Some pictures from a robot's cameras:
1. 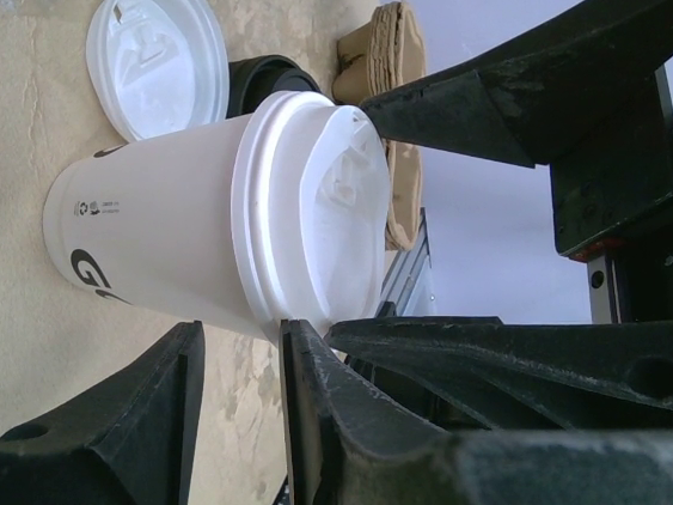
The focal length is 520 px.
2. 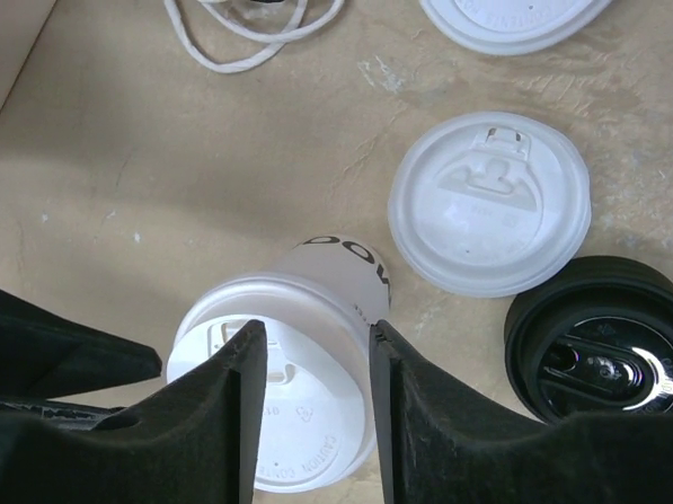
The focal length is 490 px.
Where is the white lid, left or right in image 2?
Right.

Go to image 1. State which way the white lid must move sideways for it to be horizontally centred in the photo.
Right.

